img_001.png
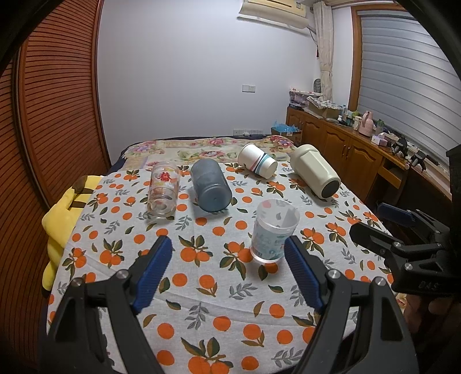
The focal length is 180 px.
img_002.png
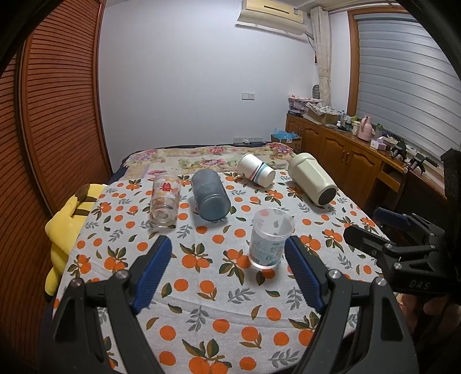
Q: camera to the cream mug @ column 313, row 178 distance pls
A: approx. 0.387 metres
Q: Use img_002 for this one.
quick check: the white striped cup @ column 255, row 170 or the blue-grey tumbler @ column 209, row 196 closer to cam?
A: the blue-grey tumbler
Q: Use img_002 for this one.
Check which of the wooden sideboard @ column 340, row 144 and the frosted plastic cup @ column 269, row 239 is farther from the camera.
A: the wooden sideboard
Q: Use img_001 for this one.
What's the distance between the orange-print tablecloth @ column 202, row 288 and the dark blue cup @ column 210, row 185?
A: approx. 0.167 metres
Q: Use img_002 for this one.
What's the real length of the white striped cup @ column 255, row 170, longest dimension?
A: approx. 0.101 metres
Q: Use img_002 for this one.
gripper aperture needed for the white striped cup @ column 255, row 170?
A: approx. 0.060 metres
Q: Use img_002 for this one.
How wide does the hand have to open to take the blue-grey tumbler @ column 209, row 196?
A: approx. 0.062 metres
